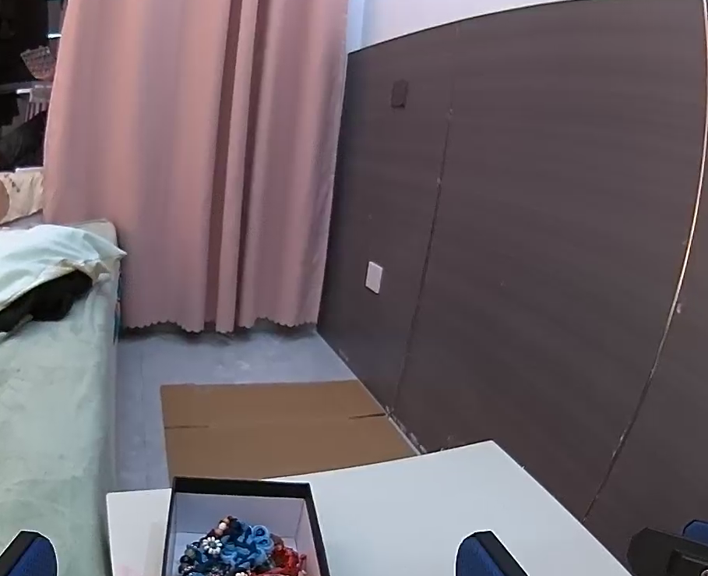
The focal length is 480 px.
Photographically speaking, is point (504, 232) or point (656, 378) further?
point (504, 232)

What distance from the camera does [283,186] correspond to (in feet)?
5.683

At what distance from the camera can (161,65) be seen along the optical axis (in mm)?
1432

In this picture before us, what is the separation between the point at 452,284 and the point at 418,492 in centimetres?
83.3

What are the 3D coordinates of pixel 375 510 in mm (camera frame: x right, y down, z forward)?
(25, 198, 402)

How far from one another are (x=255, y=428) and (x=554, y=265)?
2.877 feet

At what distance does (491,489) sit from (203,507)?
11.85 inches

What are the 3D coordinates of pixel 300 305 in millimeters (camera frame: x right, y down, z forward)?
(-211, 68, 1889)

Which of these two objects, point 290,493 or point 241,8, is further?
point 241,8

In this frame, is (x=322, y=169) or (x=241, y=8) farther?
(x=322, y=169)

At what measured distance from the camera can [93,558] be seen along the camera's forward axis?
0.930 feet

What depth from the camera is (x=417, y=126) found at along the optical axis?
4.526 feet

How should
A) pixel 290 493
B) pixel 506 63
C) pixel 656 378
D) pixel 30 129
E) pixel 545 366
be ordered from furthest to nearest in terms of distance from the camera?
pixel 30 129 > pixel 506 63 > pixel 545 366 > pixel 656 378 > pixel 290 493

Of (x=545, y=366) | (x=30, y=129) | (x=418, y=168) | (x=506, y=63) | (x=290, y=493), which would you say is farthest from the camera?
(x=30, y=129)

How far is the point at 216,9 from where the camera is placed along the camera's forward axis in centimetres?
142.2

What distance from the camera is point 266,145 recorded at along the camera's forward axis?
1.635m

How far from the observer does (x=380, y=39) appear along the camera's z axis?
64.23 inches

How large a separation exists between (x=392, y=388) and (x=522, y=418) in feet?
1.795

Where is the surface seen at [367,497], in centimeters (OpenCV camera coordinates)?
(1.7, 19.2, 41.7)

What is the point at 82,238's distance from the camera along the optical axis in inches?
32.28

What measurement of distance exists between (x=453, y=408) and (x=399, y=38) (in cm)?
116.1

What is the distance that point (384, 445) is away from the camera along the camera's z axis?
1.290 m

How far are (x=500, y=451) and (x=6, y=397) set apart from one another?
59.8 centimetres
